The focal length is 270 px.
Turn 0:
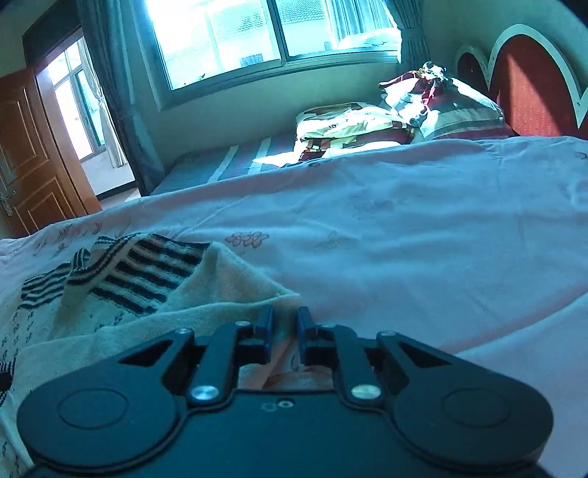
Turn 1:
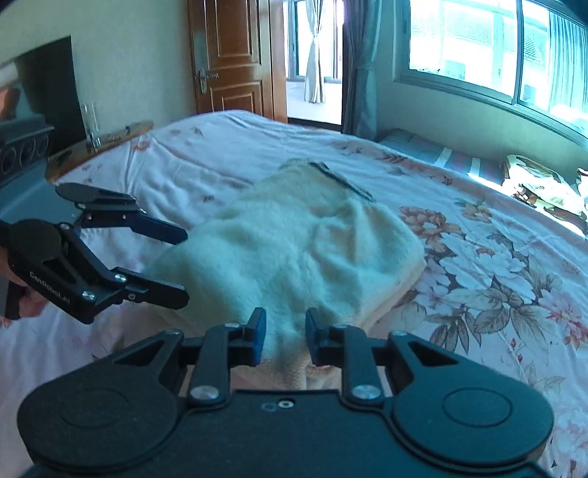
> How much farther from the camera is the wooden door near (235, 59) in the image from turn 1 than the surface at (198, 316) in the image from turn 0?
1702 mm
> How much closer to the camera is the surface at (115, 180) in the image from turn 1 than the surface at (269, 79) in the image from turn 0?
984 mm
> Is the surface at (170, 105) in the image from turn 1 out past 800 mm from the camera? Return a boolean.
true
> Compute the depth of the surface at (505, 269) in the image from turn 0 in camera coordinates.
147 mm
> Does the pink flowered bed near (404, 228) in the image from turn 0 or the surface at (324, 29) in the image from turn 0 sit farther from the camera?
the surface at (324, 29) in the image from turn 0
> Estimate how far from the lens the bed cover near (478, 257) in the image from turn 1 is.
284 mm
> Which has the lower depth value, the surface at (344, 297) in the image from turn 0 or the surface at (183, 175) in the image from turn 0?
the surface at (344, 297) in the image from turn 0
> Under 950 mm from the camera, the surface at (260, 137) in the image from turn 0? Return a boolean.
false
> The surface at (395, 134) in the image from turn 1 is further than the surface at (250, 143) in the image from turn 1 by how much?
1063 mm
